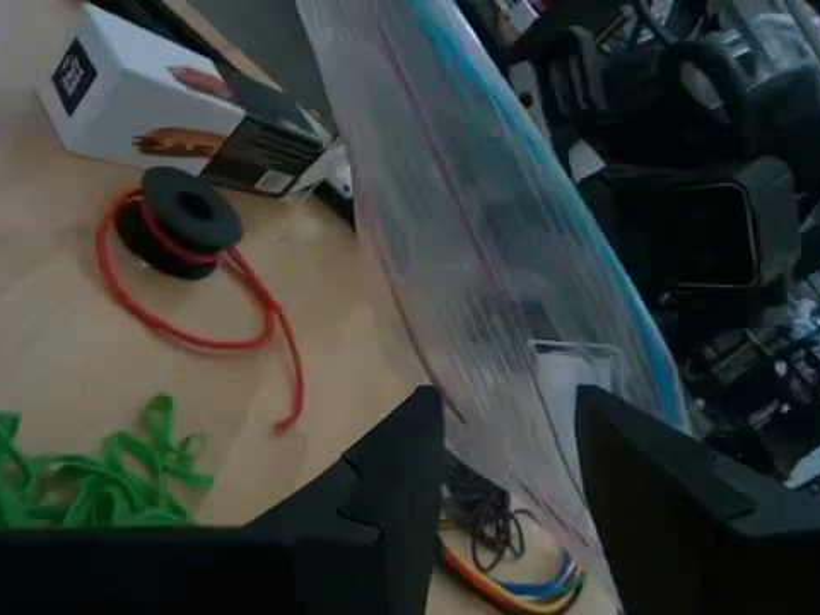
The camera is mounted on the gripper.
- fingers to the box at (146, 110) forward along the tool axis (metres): 0.275
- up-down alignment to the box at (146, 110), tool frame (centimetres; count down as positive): -5.7
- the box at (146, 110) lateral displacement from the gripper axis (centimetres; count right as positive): -21.3
